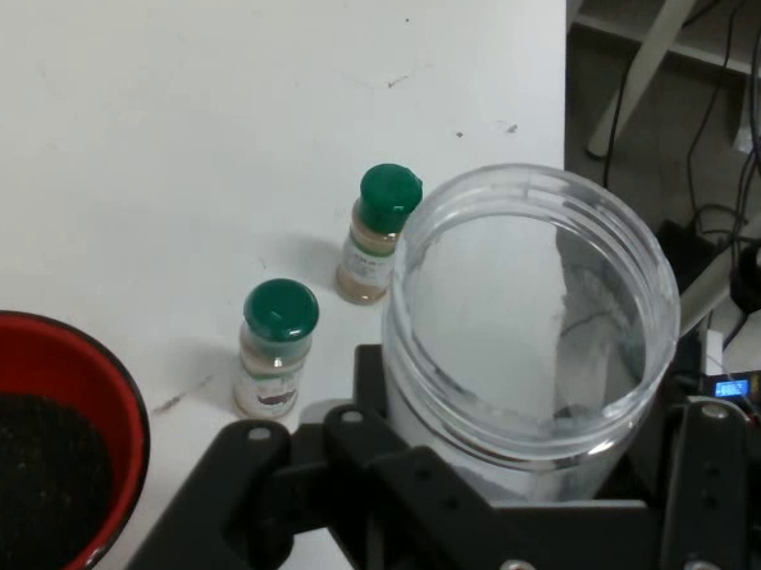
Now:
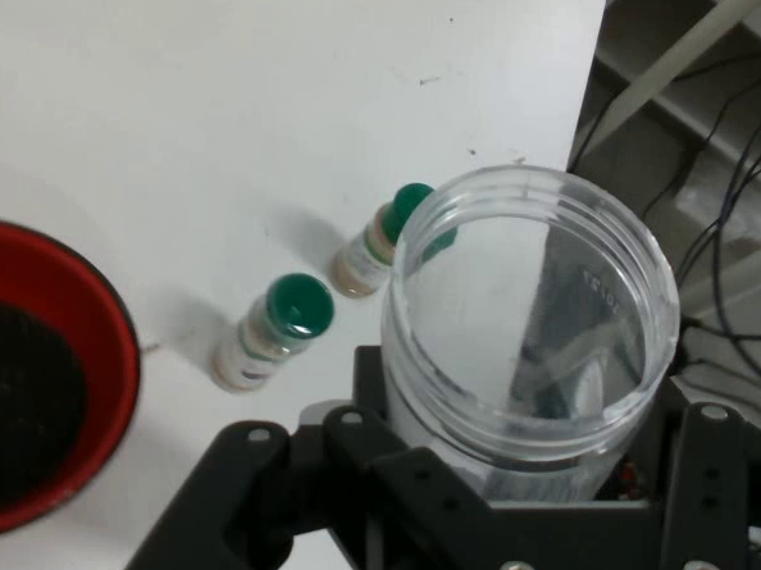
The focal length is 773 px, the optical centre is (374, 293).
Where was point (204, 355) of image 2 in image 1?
[226, 396]
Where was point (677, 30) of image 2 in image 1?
out of view
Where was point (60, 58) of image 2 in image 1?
[35, 163]
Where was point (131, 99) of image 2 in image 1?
[108, 180]
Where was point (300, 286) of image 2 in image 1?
[278, 289]
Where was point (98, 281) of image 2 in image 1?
[88, 343]
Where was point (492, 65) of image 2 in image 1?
[459, 51]
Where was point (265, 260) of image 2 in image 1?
hidden
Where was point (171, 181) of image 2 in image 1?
[160, 243]
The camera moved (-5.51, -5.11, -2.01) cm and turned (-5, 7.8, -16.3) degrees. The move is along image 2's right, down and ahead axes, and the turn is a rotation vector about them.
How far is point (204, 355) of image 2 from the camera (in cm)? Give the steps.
Same point in image 1: (226, 396)
Lens distortion: small
Corrected for the turn = (226, 396) rotated by (5, -7.8, 16.3) degrees = (101, 269)
Parallax in x = 101 - 204 = -103 px
Pixels from centre = 101 - 374 = -273 px
Depth = (focal length * move right - pixels from centre * move ahead) / parallax = (773 * (-5.51) - (-273) * (-2.01)) / (-103) = (-4259.23 - 548.73) / (-103) = -4807.96 / (-103) = 46.7 cm
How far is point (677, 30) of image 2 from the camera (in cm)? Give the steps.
Same point in image 1: out of view, so can't triangulate
Estimated depth ≈ 143.5 cm
